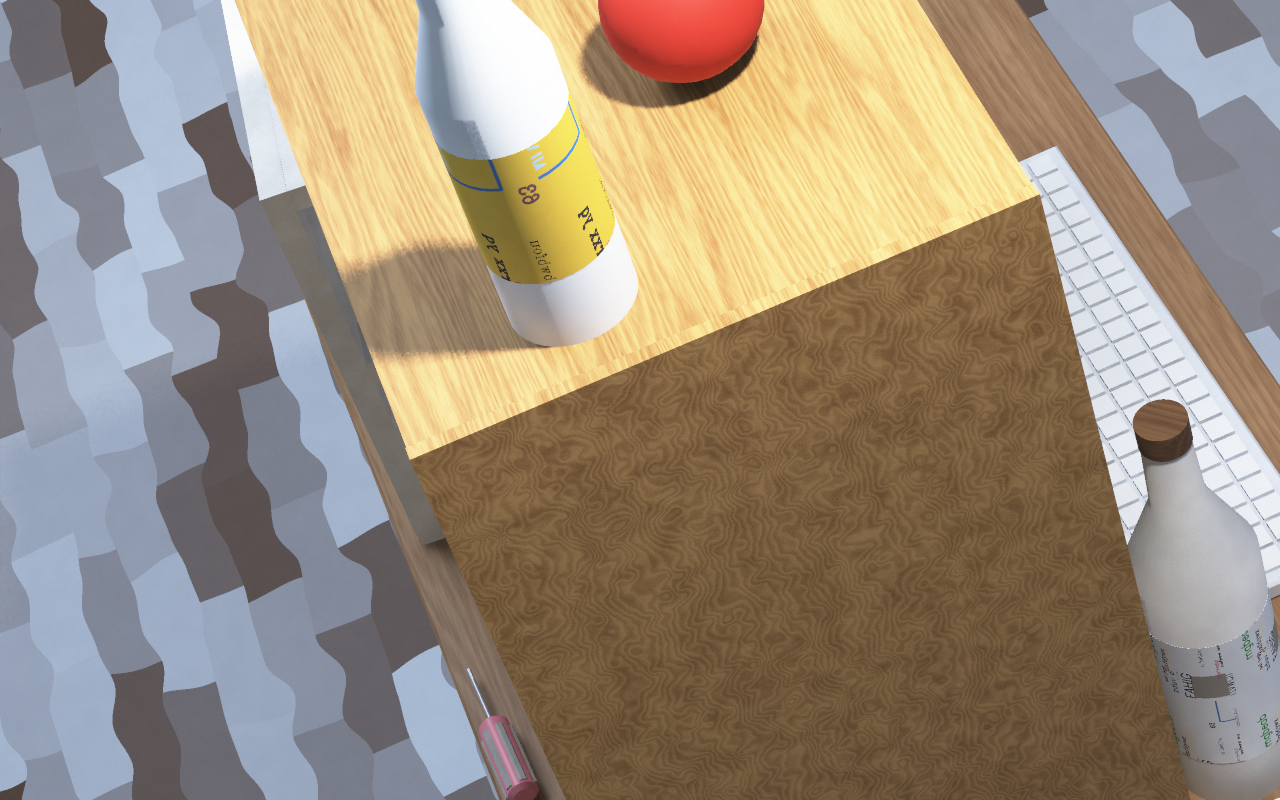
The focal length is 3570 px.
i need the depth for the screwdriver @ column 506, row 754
Approx. 2.2m.
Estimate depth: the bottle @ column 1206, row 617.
Approx. 2.0m.
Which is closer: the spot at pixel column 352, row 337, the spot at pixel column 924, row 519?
The spot at pixel column 924, row 519.
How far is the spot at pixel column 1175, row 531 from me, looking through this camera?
Approx. 2.0m.
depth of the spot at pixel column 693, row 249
Approx. 1.6m.
